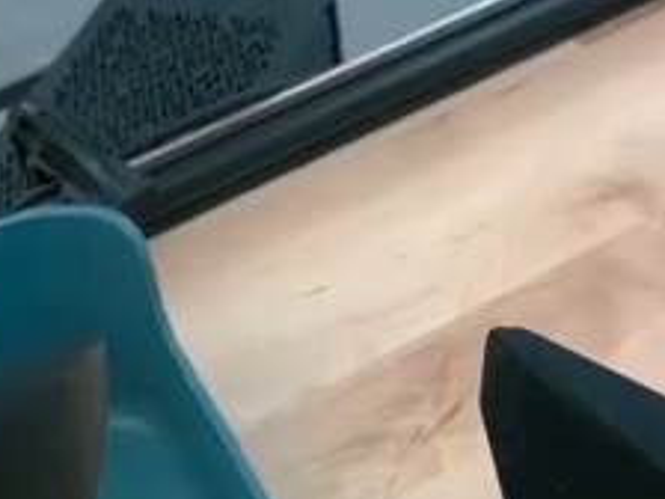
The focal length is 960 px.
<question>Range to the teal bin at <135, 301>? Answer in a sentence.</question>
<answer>From where the picture was taken, the teal bin at <135, 301> is about 26.8 cm away.</answer>
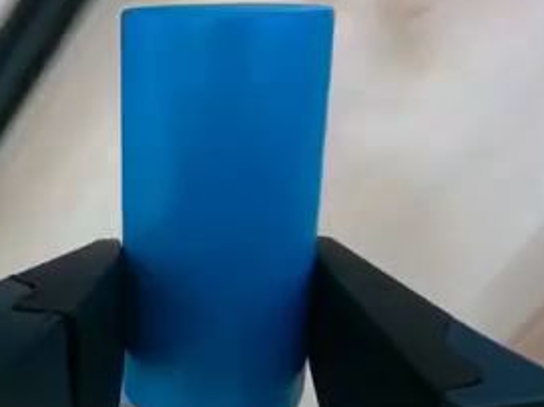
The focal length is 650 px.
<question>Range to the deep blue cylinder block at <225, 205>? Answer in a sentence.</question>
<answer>From where the picture was taken, the deep blue cylinder block at <225, 205> is about 8.6 cm away.</answer>
